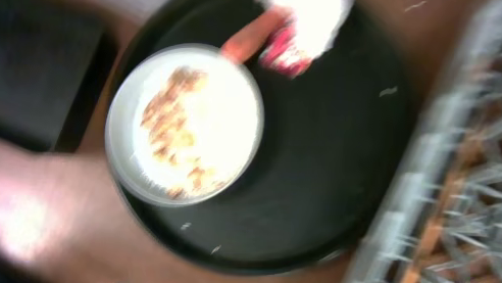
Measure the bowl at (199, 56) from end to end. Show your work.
True size ≈ 19.5 cm
Endpoints: (137, 195), (228, 60)
Size in pixels = √((228 − 137)² + (195 − 60)²) = 163 px
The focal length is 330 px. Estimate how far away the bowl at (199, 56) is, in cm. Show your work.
Distance from the camera = focal length × true size ÷ size in pixels = 330 × 19.5 ÷ 163 = 39.5 cm
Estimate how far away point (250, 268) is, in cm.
37.2
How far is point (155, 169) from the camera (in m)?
0.404
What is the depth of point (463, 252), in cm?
34.6
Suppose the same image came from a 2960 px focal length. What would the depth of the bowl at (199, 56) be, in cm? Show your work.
Distance from the camera = focal length × true size ÷ size in pixels = 2960 × 19.5 ÷ 163 = 354.1 cm
